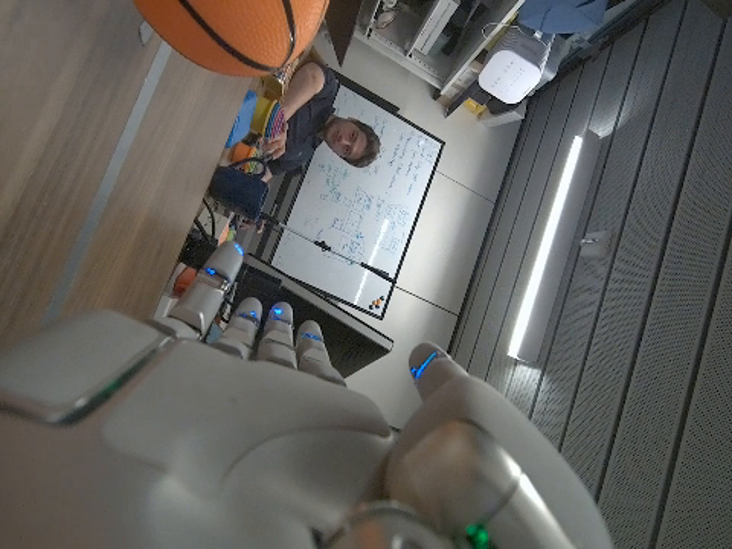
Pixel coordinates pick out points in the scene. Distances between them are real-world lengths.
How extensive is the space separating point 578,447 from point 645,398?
324 mm

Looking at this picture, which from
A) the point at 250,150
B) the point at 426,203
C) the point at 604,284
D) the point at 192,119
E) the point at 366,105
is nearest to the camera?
the point at 192,119

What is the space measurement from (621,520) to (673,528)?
156 millimetres

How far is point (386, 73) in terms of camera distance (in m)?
2.40

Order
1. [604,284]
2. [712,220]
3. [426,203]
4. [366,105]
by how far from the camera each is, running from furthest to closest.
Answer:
[426,203] → [366,105] → [604,284] → [712,220]

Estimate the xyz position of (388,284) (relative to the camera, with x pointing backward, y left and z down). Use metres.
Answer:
(-2.174, -0.137, 0.061)

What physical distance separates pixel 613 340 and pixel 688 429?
39.2 centimetres

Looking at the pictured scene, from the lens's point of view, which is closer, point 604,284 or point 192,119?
point 192,119

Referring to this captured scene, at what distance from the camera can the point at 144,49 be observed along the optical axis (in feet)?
0.77

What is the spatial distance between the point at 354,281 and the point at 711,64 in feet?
6.05

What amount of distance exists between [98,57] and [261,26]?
112 mm

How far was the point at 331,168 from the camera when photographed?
206.6 centimetres

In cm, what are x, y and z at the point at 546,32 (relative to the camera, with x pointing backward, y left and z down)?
(-193.5, -98.1, -121.8)

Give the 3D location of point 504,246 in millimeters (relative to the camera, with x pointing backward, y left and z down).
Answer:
(-2397, -947, -178)

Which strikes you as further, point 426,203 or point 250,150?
point 426,203

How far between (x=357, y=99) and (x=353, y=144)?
2.259 feet

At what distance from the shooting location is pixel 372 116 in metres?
2.14

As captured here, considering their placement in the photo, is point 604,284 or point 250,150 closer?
point 250,150

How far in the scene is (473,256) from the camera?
260.0 centimetres

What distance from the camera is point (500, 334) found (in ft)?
6.96

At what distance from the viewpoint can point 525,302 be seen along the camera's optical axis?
6.095 feet

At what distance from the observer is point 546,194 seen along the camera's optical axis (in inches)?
86.71

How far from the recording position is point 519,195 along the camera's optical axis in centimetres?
245.3
